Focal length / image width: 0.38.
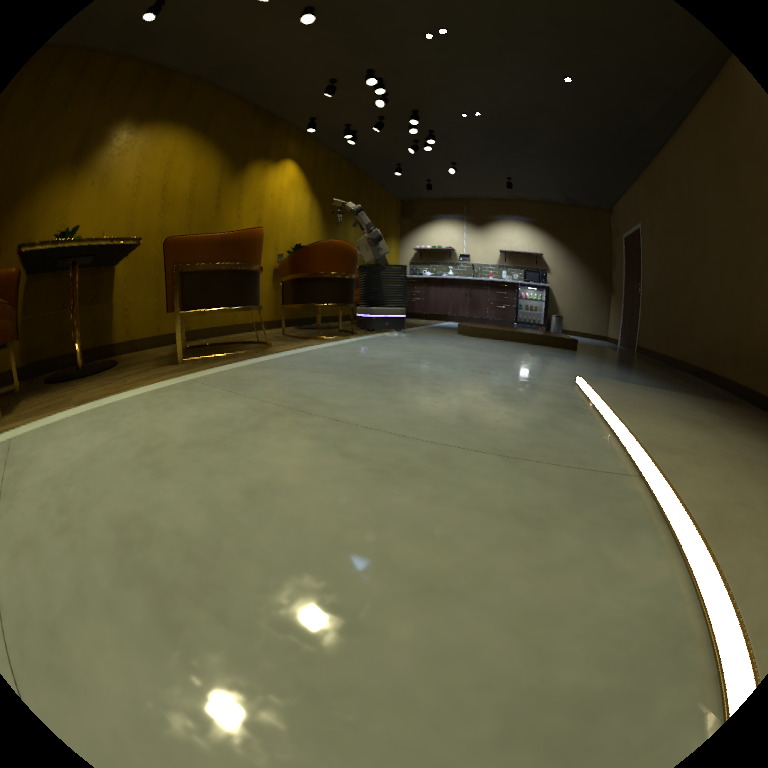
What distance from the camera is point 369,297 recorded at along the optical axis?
2874 millimetres

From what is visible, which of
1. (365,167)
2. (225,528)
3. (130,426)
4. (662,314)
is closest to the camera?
(225,528)

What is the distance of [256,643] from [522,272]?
628.6cm

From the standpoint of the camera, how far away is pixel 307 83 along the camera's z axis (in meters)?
1.77

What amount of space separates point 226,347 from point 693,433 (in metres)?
2.49

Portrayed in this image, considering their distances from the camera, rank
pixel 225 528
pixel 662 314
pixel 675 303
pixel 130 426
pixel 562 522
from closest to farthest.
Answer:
pixel 225 528 → pixel 562 522 → pixel 130 426 → pixel 675 303 → pixel 662 314

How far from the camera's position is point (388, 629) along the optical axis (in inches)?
8.22

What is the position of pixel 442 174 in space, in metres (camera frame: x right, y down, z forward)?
(1.048, -3.752, 4.179)

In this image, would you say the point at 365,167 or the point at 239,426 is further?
the point at 365,167

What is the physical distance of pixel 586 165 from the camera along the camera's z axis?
269.3 centimetres

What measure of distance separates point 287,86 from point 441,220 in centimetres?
444.0

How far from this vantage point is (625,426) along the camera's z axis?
0.60 m

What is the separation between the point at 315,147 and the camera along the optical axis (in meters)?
3.07

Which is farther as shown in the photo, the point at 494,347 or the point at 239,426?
the point at 494,347

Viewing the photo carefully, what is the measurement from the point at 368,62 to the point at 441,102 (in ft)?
3.36

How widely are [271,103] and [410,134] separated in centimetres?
189.8

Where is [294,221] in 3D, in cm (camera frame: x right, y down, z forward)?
(-113.4, -206.0, 315.8)

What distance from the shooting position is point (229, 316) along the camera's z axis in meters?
2.63

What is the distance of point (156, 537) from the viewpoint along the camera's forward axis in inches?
10.60

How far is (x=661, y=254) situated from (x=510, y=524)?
4.34 meters

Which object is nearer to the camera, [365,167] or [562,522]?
[562,522]

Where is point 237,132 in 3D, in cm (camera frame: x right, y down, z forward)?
(-156.5, -268.7, 197.9)

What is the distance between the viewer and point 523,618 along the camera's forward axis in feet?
0.67
